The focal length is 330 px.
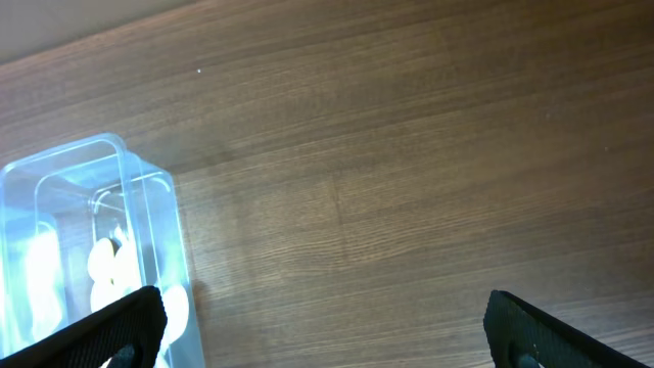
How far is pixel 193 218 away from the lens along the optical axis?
1.252ft

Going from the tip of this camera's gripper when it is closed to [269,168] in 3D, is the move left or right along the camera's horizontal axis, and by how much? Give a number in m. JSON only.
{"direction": "left", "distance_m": 0.063}

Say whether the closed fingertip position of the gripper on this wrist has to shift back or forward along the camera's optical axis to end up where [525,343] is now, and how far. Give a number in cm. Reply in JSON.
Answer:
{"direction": "back", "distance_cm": 1.8}

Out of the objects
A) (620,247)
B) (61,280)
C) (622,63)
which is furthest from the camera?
(61,280)

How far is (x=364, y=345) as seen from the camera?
0.334 metres

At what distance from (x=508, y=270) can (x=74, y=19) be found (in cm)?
60.8

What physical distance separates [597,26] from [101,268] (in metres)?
0.626

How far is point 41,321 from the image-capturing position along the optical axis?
1.237 feet

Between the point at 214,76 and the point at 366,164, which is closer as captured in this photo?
the point at 366,164

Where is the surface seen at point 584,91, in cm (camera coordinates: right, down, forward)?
(28.5, -10.0, 35.9)

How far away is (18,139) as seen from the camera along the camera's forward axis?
1.410ft

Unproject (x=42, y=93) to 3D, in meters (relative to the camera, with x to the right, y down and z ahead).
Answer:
(-0.378, -0.120, 0.440)

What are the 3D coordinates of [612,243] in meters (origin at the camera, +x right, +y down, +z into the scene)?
(0.287, 0.061, 0.326)

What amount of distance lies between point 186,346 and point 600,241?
0.437m

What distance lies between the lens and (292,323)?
346 millimetres

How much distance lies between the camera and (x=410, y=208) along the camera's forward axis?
35.6cm

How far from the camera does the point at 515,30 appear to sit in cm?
38.2

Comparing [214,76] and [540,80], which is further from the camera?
[214,76]

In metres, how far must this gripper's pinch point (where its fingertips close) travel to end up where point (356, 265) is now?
0.263

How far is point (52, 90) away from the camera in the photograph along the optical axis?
1.442ft

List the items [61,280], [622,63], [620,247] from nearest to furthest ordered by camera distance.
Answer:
[620,247] → [622,63] → [61,280]

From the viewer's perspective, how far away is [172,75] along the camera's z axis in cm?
42.3

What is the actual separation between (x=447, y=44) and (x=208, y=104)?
295 millimetres

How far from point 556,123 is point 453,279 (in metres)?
0.204

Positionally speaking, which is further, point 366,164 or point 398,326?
point 366,164

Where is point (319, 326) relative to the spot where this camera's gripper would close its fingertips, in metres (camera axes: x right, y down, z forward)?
(-0.005, 0.114, 0.248)

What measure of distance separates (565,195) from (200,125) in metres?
0.414
